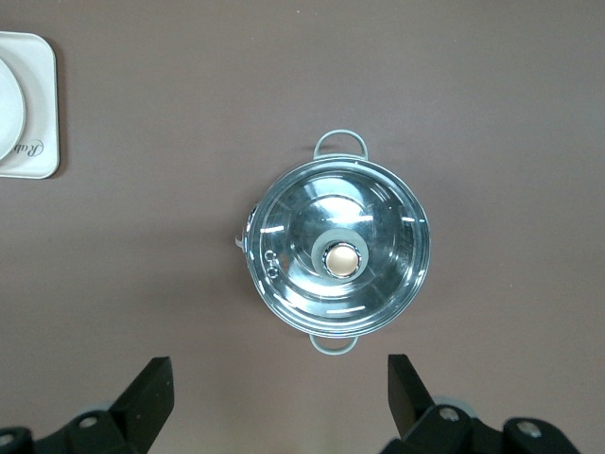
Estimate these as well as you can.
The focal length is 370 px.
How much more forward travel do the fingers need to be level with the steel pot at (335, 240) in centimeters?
27.7cm.
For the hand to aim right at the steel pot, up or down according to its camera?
Up.
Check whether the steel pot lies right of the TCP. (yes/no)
Yes.
